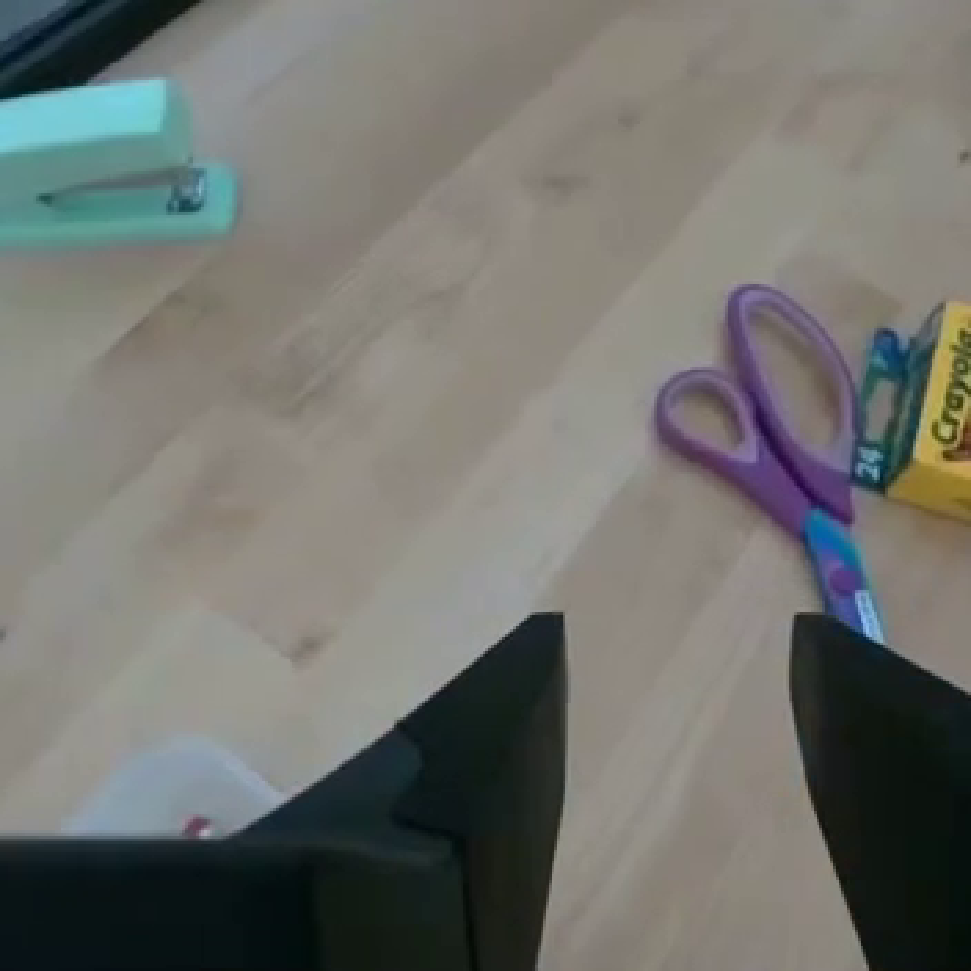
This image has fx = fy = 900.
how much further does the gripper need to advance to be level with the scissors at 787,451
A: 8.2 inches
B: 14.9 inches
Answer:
A
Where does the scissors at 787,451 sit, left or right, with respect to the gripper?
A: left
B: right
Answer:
B
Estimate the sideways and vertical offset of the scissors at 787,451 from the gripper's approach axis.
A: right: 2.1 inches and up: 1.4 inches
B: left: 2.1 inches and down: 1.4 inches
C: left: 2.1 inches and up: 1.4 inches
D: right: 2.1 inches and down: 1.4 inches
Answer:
D
